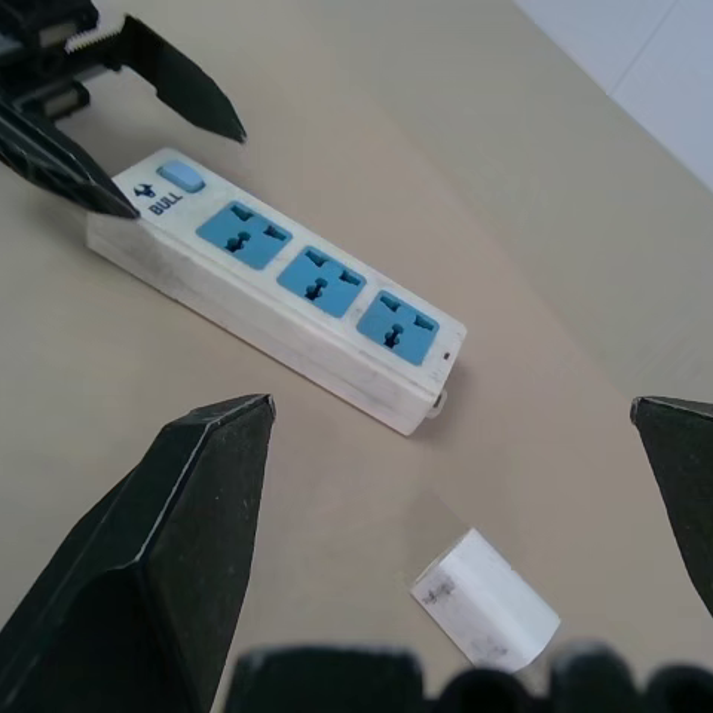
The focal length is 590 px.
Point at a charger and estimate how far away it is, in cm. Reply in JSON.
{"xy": [484, 609], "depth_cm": 20.6}
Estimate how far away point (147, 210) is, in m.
0.251
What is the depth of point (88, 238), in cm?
25.8
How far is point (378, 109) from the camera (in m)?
0.447
